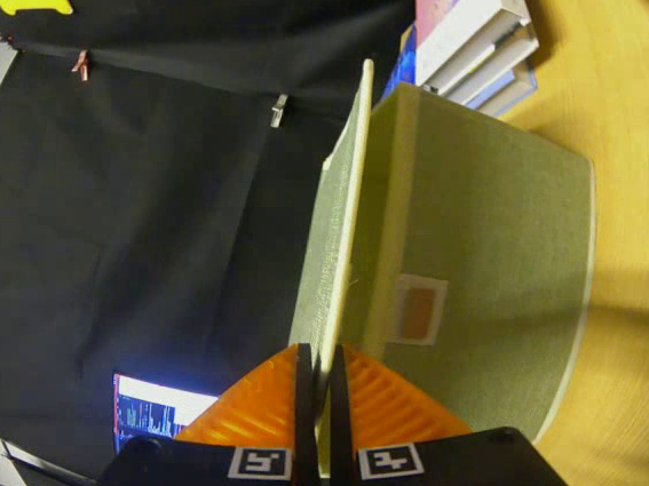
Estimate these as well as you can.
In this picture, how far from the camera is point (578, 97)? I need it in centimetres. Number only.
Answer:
23.8
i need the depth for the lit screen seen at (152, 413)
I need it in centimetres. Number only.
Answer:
90.9
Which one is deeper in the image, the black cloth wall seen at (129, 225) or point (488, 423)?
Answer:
black cloth wall seen at (129, 225)
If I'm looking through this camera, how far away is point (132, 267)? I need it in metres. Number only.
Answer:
1.021
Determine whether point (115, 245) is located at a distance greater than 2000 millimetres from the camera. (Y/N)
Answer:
N
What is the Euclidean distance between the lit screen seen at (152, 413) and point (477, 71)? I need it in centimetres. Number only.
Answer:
116.9
